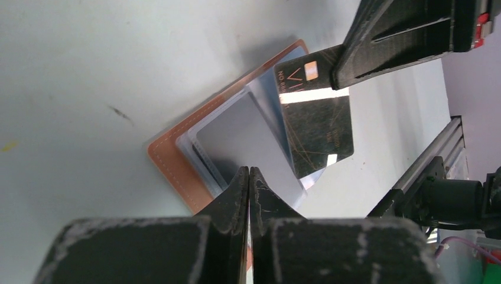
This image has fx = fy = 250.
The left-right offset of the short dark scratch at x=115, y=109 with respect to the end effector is 0.066 meters left.
